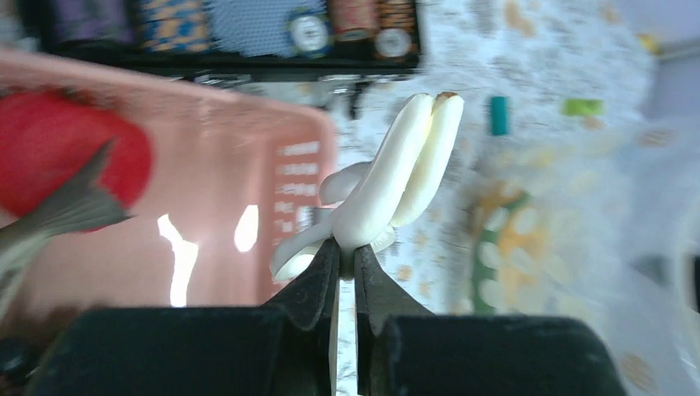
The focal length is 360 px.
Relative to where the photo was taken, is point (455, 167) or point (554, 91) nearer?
point (455, 167)

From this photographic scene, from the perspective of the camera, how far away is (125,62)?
208 mm

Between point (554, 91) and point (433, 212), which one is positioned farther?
point (554, 91)

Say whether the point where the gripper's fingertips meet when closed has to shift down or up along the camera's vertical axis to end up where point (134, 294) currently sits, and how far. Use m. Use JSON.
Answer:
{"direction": "down", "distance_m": 0.047}

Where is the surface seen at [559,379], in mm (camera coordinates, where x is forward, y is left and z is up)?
(30, -18, -15)

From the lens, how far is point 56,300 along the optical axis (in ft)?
0.731

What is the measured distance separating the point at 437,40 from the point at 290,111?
0.857 ft

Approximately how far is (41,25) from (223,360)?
248 mm

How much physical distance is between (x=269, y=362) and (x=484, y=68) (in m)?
0.491

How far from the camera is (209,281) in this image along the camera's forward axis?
10.90 inches

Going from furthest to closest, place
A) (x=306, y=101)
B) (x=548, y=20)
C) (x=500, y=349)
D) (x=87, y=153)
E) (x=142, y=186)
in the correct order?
(x=548, y=20) > (x=306, y=101) > (x=142, y=186) > (x=87, y=153) > (x=500, y=349)

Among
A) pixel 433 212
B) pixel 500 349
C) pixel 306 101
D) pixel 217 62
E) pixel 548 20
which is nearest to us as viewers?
pixel 500 349

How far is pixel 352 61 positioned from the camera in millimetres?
298

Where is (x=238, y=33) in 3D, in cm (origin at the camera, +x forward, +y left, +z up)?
(25.4, 8.1, 12.2)

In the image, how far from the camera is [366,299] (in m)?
0.083

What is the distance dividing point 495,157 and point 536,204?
0.116 meters

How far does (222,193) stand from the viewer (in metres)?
0.279

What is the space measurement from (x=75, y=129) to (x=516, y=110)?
1.635 feet

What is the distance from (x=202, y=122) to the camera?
10.16 inches

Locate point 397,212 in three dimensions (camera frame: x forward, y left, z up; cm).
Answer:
(14.1, -1.8, -0.4)

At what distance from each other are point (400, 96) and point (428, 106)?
0.270 metres

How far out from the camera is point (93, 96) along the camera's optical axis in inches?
7.66

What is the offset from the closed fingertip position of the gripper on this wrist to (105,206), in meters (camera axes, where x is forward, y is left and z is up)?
(0.008, 0.108, 0.017)

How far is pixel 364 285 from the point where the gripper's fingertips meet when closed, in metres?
0.058

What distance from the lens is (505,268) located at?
0.375 m

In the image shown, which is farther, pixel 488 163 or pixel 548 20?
pixel 548 20

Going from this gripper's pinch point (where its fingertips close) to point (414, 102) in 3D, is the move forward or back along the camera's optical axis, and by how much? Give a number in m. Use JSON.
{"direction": "back", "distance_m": 0.027}
